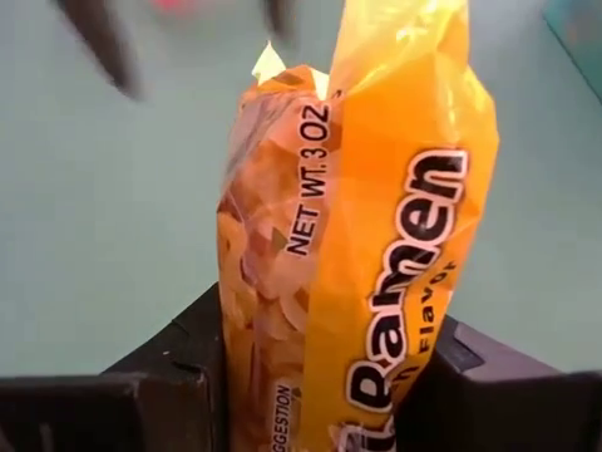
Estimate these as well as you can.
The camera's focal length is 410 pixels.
In this image, the depth of point (597,394) is roughly 4 cm.
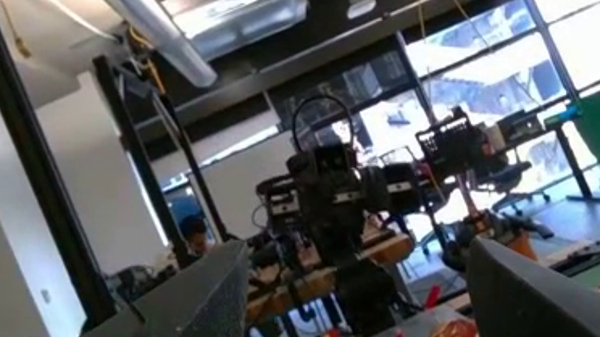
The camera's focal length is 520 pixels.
In this image, the depth of point (34,226) is roughly 376 cm.
